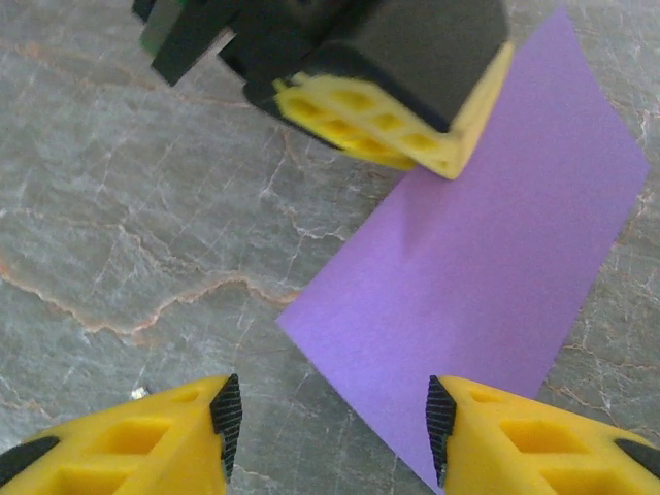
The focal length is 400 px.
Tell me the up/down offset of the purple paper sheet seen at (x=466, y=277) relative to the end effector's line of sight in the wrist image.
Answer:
Up 0.3 cm.
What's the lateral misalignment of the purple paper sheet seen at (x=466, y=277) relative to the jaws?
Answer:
Right 4.4 cm.
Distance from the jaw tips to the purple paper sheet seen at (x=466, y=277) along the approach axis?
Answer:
About 4.9 cm.
